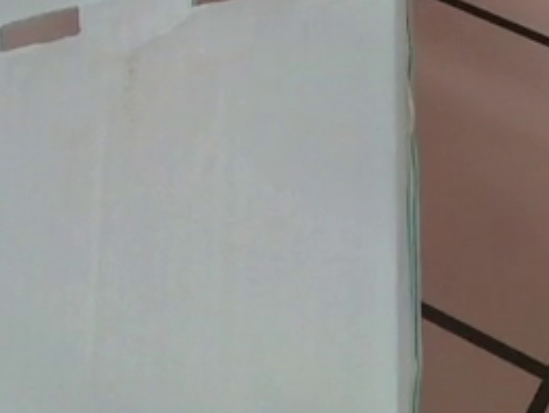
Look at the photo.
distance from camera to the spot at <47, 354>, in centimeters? 14.7 centimeters or so.
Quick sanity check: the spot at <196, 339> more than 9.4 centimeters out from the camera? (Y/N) Y.
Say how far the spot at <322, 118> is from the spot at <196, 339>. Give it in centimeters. Close to 3.9 centimeters.
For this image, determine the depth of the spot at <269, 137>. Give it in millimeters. Maybe 133 millimeters.
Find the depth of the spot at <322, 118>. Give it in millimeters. The depth is 130 millimeters.
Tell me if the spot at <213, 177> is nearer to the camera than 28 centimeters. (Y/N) Y.
